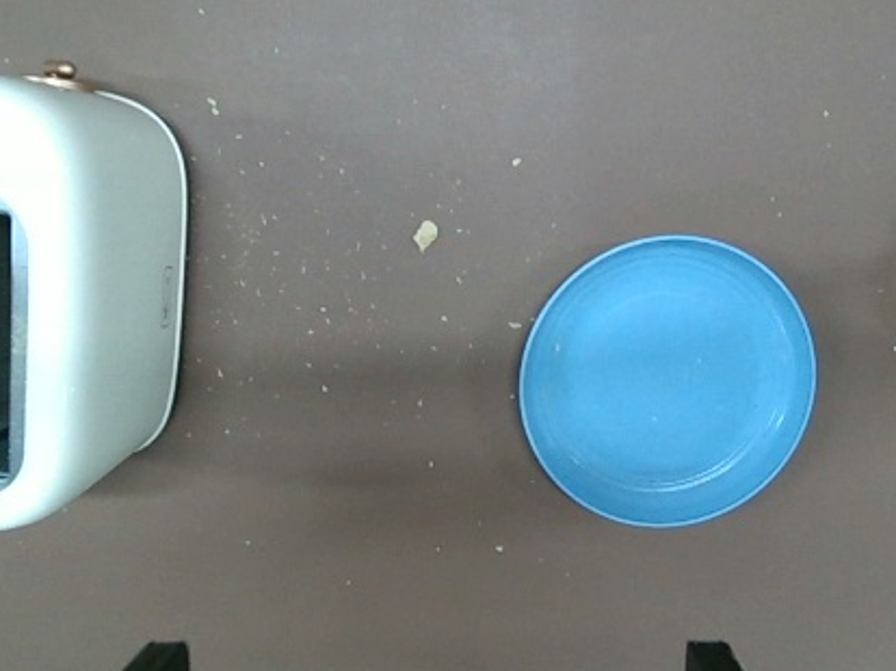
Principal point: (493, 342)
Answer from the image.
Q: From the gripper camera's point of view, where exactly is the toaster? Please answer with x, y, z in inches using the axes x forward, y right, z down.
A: 15.0, -8.1, -2.9
